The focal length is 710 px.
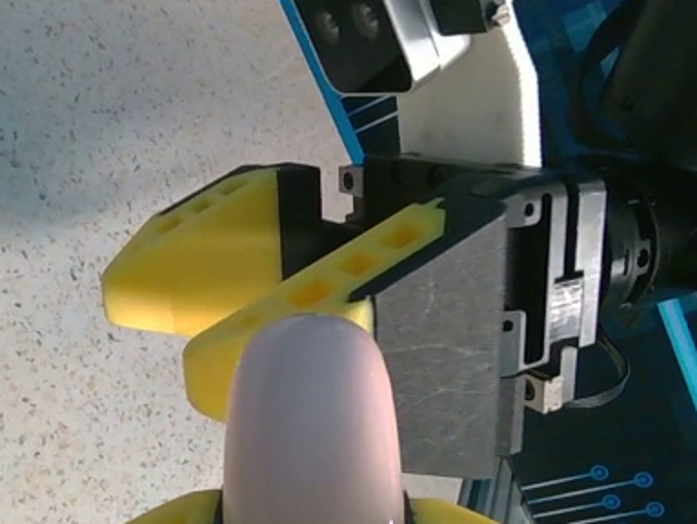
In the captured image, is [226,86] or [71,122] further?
[226,86]

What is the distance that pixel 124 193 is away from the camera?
351 millimetres

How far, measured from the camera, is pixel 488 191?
0.16m

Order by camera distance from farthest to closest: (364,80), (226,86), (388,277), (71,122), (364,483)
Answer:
(226,86), (71,122), (364,80), (388,277), (364,483)

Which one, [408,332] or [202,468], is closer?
[408,332]

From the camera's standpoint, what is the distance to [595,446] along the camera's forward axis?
74.3 cm

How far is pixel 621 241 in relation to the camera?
0.700 ft

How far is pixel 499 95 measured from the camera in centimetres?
18.9

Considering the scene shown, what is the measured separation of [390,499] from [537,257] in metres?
0.10

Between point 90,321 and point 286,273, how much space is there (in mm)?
124

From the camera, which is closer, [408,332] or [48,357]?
[408,332]

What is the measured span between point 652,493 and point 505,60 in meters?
0.69

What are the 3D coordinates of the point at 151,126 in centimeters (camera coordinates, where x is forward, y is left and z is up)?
(39.2, 11.0, 7.6)

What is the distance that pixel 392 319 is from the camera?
13.3cm

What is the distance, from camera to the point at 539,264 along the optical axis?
0.16 meters

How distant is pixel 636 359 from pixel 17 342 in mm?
601

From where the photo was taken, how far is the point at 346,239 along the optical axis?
9.09 inches

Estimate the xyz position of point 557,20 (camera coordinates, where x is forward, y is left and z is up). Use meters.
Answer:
(0.638, -0.184, 0.212)

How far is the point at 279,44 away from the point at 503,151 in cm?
44.2

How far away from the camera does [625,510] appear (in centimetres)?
75.9

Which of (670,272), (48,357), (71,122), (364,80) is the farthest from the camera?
(71,122)

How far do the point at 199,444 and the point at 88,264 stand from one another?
0.331 feet

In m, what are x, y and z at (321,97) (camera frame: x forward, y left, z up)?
(0.642, 0.025, 0.148)
